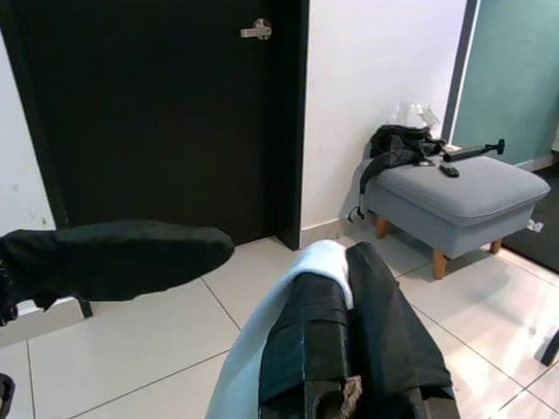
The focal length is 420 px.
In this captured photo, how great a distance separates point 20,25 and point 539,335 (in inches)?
62.54

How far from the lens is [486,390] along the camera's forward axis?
103.0 cm

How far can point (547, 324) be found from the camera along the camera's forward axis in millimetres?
1255

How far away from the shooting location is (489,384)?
3.430ft

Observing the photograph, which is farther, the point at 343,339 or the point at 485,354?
the point at 485,354

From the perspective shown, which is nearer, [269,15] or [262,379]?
[262,379]

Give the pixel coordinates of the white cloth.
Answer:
[239,376]

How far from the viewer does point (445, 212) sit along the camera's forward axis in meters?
1.274

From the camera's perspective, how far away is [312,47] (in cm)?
130.9

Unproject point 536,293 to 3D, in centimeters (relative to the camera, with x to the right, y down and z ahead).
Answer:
(88.3, 28.8, 139.2)

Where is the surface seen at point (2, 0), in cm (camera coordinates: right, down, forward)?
(-57.7, -43.7, 90.7)

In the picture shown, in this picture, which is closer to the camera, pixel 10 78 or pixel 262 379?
pixel 262 379

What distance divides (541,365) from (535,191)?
0.593 meters

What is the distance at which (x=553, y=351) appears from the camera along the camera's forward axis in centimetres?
107.8

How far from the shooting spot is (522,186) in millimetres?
1385

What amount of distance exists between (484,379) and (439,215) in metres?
0.488

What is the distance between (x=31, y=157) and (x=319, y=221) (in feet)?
3.138

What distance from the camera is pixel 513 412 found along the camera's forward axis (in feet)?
3.203
